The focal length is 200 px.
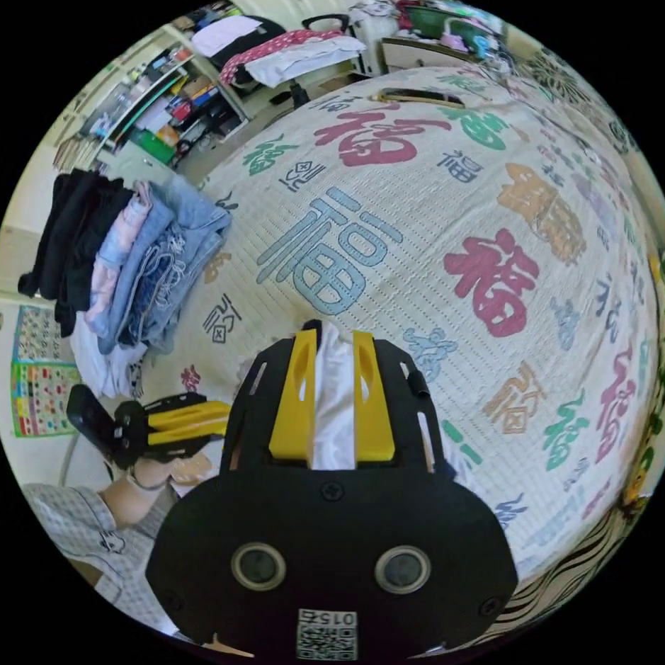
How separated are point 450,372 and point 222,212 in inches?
14.06

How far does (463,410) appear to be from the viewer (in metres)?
0.166

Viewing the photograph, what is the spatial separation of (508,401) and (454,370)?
0.079 metres

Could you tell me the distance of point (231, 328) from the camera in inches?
9.30

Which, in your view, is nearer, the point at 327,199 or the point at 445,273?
the point at 445,273

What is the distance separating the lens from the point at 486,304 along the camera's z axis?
168 millimetres

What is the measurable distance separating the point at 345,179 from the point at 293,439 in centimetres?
28.7

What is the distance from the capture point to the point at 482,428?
0.158 m

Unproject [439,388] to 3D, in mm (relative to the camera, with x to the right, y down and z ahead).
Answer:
(106, 55, 175)

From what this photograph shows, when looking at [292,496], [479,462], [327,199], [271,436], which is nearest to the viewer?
[292,496]

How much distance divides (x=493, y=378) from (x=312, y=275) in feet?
0.738

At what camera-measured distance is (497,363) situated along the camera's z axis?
161 mm

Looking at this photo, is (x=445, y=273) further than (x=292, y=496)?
Yes

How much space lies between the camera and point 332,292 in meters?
0.209

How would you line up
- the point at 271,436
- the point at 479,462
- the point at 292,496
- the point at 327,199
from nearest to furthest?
the point at 292,496, the point at 271,436, the point at 479,462, the point at 327,199

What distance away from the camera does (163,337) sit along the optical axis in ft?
0.903

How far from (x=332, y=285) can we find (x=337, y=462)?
0.194m

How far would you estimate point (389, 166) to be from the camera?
205mm

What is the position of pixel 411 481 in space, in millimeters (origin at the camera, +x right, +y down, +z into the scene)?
(22, 42, 44)

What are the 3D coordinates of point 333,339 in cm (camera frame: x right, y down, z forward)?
(0.1, 0.7, 20.3)

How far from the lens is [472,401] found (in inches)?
6.48

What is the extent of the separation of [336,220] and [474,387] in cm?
23.9
